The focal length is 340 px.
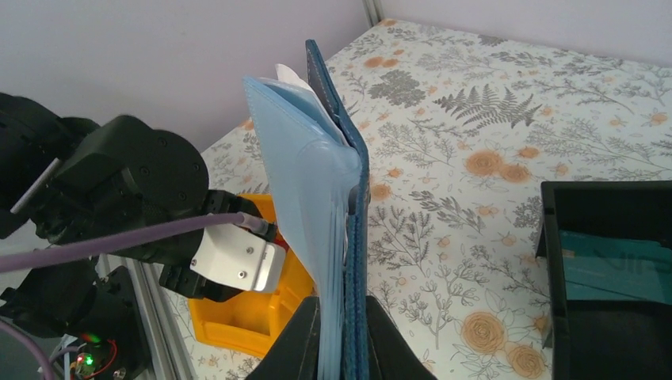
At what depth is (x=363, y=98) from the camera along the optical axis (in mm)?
633

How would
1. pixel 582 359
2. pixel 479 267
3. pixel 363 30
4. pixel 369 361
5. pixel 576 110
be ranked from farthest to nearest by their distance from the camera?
1. pixel 363 30
2. pixel 576 110
3. pixel 479 267
4. pixel 582 359
5. pixel 369 361

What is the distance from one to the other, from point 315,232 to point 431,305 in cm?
30.7

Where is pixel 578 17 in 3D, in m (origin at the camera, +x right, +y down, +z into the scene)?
(0.356, -0.260, 0.496)

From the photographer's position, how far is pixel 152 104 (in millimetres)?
651

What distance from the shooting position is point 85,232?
226mm

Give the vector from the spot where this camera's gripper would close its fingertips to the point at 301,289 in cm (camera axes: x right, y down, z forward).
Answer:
(-4.1, 7.1, 27.4)

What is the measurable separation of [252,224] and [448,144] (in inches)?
13.00

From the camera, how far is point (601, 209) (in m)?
0.304

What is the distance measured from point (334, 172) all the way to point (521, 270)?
1.097ft

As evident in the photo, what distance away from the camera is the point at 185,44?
635mm

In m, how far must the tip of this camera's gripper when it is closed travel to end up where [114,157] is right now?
0.176

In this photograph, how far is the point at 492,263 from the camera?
0.362 meters

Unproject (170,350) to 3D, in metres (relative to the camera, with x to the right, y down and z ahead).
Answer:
(-0.214, 0.202, 0.433)

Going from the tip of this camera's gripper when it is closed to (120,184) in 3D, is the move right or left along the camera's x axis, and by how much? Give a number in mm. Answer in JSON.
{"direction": "left", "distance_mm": 137}

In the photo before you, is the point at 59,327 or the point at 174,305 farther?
the point at 174,305

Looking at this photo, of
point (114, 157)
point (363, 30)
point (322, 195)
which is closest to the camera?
point (322, 195)

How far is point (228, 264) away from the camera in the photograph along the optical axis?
0.905ft

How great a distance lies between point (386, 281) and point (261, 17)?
0.591 meters

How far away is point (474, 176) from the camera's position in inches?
17.36

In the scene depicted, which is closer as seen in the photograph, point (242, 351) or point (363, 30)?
point (242, 351)

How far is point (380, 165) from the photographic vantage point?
0.510m

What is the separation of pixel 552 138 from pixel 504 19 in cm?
28.1

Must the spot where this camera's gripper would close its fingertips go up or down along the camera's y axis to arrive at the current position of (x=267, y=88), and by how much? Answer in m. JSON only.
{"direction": "up", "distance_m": 0.069}

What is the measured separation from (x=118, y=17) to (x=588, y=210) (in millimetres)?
715

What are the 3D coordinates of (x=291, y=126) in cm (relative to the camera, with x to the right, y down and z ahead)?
(-1.4, -2.0, 10.0)

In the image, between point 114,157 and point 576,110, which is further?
point 576,110
